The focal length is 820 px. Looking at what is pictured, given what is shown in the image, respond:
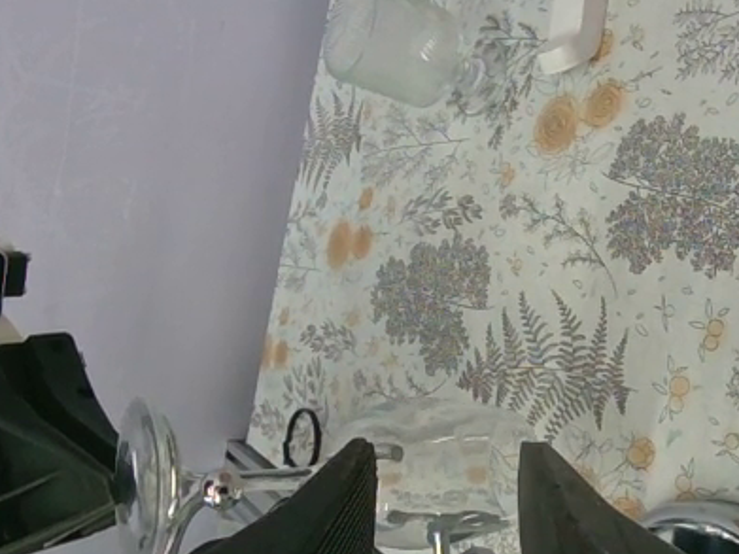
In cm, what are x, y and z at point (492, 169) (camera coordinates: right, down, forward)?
(8.9, -7.6, 58.7)

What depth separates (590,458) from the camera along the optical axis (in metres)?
0.464

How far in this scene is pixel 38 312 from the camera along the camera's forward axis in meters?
0.801

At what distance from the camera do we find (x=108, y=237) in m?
0.822

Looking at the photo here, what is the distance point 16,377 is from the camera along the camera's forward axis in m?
0.396

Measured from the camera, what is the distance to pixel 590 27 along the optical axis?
506mm

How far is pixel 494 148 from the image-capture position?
23.16 inches

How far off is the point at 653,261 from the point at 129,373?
575 mm

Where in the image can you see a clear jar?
(399, 44)

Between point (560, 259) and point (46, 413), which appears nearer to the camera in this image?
point (46, 413)

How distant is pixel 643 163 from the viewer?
1.532ft

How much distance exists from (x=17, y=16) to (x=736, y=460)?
69.2cm

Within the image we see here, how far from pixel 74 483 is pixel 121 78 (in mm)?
549

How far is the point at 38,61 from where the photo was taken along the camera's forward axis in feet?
2.549

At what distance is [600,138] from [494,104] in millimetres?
115

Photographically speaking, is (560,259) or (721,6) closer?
(721,6)

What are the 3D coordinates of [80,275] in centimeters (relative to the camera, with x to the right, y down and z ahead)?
(-27.4, 0.0, 81.5)
